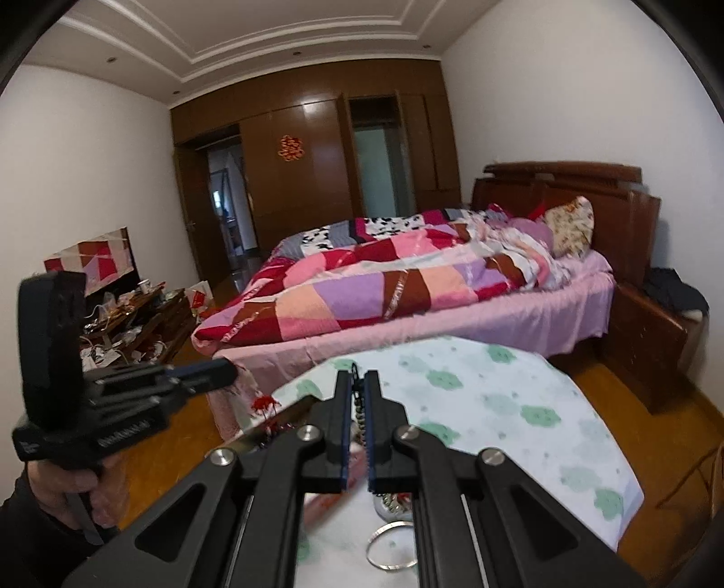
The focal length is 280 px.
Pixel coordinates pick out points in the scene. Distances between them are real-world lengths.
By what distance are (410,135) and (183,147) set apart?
9.619 feet

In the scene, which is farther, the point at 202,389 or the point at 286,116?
the point at 286,116

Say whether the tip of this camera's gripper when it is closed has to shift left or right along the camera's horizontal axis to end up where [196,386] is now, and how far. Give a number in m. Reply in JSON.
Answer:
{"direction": "left", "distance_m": 0.104}

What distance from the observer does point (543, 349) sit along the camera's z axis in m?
0.99

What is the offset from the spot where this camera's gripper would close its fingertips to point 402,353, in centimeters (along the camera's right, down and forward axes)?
(9.8, 5.5, 42.2)

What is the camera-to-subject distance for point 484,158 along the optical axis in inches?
96.92

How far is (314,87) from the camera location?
2.52 meters

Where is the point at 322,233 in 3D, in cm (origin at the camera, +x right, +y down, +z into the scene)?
(-24.0, -58.1, 206.7)

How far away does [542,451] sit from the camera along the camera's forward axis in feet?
0.91

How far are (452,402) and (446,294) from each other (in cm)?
66.3

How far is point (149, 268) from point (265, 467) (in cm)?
287.9

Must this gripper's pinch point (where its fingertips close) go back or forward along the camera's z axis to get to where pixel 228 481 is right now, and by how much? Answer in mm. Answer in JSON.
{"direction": "back", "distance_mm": 74}

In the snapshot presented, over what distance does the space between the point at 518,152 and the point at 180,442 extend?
3258 mm

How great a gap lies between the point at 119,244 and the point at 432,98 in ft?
12.34

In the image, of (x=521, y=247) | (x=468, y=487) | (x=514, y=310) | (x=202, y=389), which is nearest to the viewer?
(x=468, y=487)

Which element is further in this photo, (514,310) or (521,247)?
(521,247)

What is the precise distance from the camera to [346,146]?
9.305 ft

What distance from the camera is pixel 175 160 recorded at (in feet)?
8.44

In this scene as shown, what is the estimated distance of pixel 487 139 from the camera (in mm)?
2283

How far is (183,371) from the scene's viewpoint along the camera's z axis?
16.1cm

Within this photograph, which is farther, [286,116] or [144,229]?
[286,116]

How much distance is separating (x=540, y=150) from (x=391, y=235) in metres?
1.50

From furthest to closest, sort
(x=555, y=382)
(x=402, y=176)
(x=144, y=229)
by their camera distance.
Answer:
(x=402, y=176)
(x=144, y=229)
(x=555, y=382)

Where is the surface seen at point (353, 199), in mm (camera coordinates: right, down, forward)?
(-1, -1310, 3135)

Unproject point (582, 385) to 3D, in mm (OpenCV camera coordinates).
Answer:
(1152, 386, 1001)

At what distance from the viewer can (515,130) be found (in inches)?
71.01

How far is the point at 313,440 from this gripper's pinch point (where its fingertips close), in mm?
57
